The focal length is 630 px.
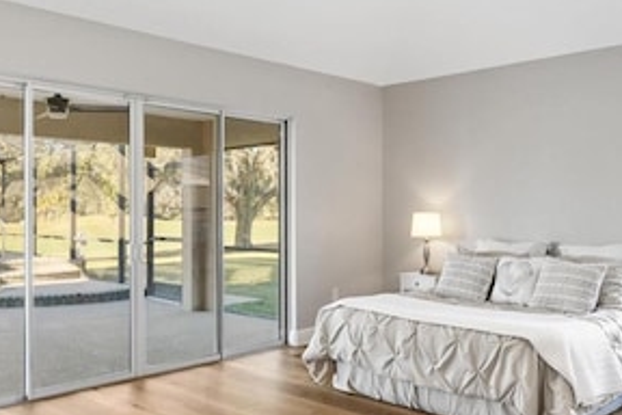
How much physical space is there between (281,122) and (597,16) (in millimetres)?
2737

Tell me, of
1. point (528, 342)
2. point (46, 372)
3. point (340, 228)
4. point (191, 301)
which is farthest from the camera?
point (340, 228)

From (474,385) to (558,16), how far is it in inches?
120

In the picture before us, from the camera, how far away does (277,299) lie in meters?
5.99

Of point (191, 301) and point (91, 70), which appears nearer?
point (91, 70)

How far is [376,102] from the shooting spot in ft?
22.5

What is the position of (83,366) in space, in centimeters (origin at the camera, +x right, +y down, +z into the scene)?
(-168, 117, 458)

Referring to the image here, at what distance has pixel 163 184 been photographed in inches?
200

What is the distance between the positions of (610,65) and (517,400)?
3.16 metres

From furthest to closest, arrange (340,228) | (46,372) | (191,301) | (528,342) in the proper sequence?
(340,228) > (191,301) > (46,372) > (528,342)

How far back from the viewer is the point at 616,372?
3821mm

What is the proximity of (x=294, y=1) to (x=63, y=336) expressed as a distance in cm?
304

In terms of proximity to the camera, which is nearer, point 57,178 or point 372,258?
point 57,178

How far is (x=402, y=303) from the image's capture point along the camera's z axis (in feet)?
15.0

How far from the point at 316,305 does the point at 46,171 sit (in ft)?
9.38

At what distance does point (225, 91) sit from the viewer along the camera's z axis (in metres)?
5.42

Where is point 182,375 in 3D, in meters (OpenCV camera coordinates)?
(-1.01, 1.31, 4.87)

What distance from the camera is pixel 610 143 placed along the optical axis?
5332mm

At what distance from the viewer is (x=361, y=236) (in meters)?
6.66

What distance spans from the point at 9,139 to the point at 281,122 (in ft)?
8.23

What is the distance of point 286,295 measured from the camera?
5997 mm

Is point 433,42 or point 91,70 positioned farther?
point 433,42

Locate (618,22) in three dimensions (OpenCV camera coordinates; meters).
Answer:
(2.35, -1.41, 5.01)
